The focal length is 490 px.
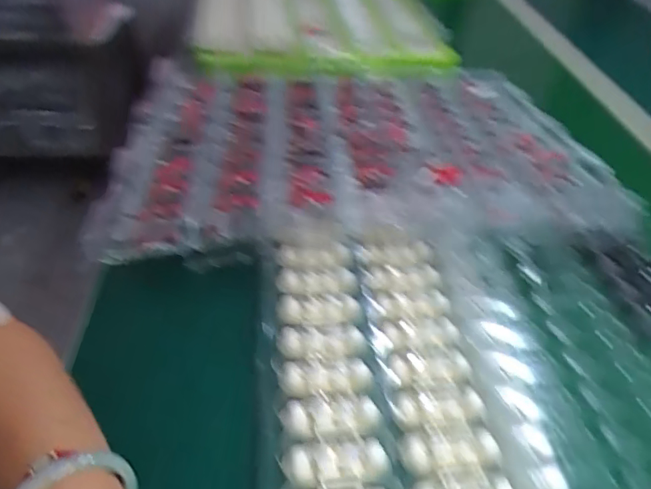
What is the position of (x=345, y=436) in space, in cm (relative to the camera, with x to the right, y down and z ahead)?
(1.3, 12.8, 32.9)

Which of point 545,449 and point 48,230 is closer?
point 545,449

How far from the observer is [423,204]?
17.57 inches

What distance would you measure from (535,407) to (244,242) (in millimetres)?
265

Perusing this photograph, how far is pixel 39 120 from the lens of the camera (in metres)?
1.520

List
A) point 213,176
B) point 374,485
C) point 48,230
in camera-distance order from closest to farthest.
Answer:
point 374,485 < point 213,176 < point 48,230

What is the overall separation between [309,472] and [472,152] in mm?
374

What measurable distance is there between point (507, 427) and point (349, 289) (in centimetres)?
16.0

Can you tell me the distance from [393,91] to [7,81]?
3.101ft

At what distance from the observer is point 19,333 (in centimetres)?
32.8

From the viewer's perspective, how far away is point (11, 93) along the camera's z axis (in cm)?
117.3

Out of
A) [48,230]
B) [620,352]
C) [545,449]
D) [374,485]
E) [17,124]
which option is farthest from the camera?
[48,230]

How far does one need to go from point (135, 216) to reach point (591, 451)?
406 mm

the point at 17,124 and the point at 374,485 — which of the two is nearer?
the point at 374,485

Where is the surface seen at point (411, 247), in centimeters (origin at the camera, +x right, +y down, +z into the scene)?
(8.1, 0.3, 45.9)

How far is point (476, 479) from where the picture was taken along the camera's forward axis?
0.311 metres

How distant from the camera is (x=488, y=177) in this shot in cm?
47.9

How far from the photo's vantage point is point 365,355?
0.372 m

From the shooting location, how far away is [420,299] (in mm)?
414

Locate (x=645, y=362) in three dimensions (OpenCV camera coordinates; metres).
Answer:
(0.253, 0.093, 0.377)

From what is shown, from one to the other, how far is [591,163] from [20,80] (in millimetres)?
1200

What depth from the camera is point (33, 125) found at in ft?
5.023

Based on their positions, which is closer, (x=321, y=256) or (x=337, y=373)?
(x=337, y=373)
